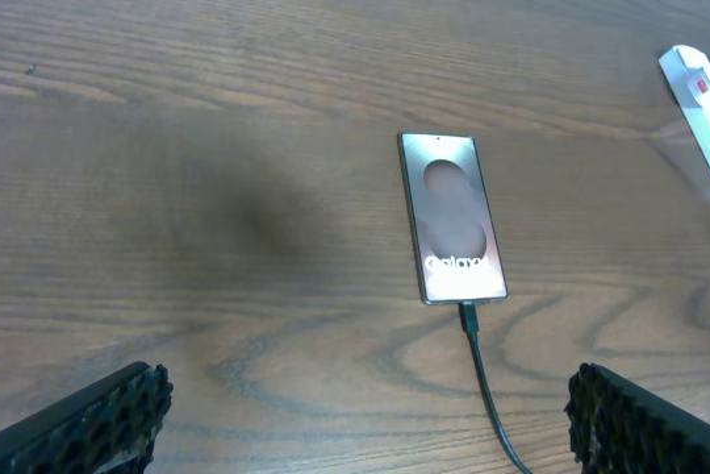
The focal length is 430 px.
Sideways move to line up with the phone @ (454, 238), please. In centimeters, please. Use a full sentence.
The lateral shift required before the jaws line up with the phone @ (454, 238) is 7.4 cm to the right.
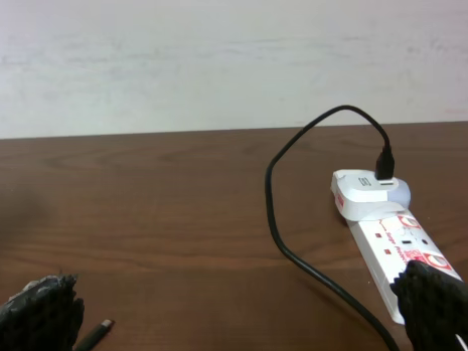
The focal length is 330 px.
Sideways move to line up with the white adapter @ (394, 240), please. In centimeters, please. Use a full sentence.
The lateral shift required before the jaws line up with the white adapter @ (394, 240) is 15.1 cm to the right.
